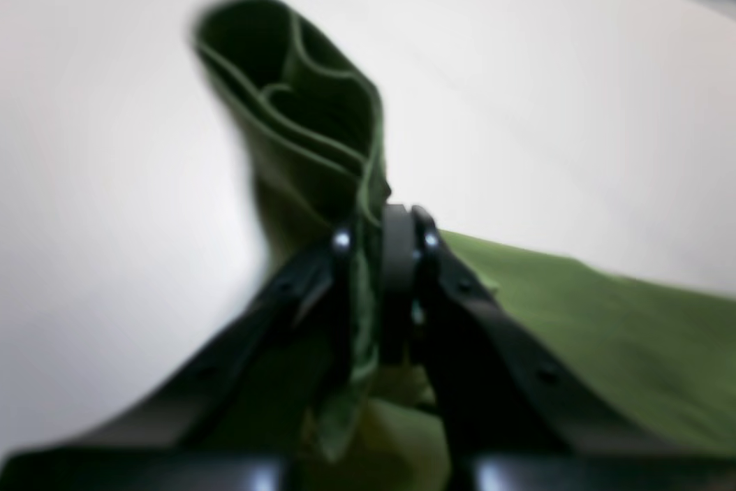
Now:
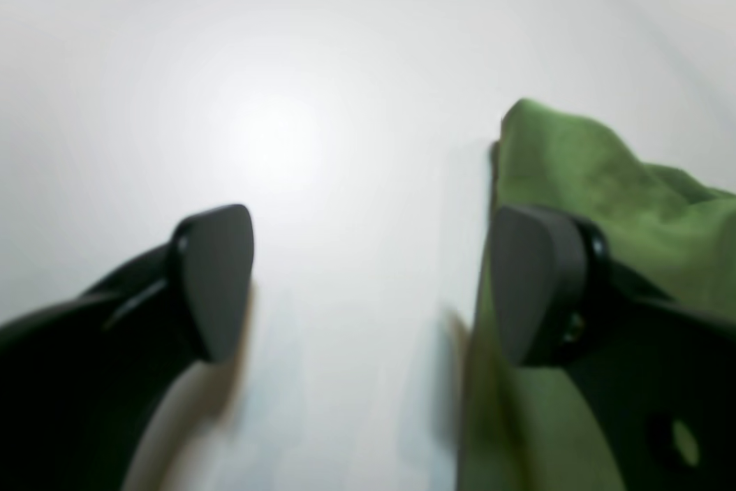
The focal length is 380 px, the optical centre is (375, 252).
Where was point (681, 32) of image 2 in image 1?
[586, 159]
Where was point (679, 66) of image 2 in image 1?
[586, 183]
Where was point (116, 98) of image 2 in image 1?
[214, 251]
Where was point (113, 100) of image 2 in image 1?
[212, 252]
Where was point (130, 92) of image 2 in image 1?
[221, 246]
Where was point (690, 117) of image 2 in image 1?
[597, 219]
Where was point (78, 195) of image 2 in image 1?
[194, 311]
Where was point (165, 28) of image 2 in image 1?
[240, 205]
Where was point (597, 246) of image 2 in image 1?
moved
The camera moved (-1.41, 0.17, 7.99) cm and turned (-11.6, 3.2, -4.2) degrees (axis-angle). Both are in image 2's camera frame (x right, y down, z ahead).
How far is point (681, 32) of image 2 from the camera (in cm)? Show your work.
In image 1: (586, 159)
Lens distortion: small
Corrected for the turn = (586, 159) rotated by (11.6, -3.2, 4.2) degrees = (582, 93)
Disparity in x = 582 - 681 = -99 px
Pixels from centre = 582 - 375 = 207 px
Depth = (focal length · move right - pixels from centre · move ahead) / disparity = (380 · (-1.41) - 207 · 7.99) / (-99) = (-535.8 - 1653.93) / (-99) = -2189.73 / (-99) = 22.1 cm
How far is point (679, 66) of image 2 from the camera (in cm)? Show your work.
In image 1: (586, 183)
Lens distortion: small
Corrected for the turn = (586, 183) rotated by (11.6, -3.2, 4.2) degrees = (577, 119)
Disparity in x = 577 - 679 = -102 px
Pixels from centre = 577 - 375 = 202 px
Depth = (focal length · move right - pixels from centre · move ahead) / disparity = (380 · (-1.41) - 202 · 7.99) / (-102) = (-535.8 - 1613.98) / (-102) = -2149.78 / (-102) = 21.1 cm
